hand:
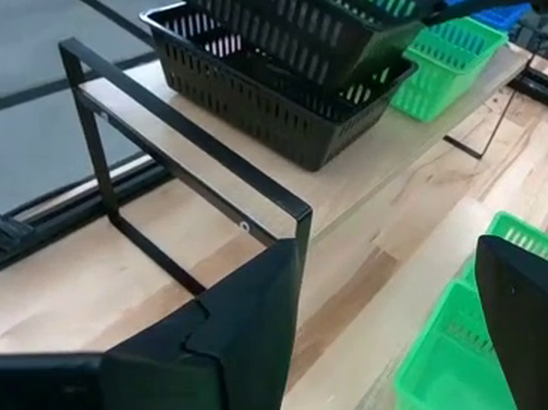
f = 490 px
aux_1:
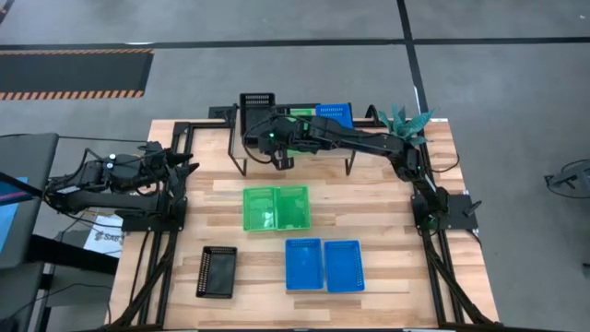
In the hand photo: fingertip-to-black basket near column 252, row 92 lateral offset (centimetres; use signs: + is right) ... -6.6
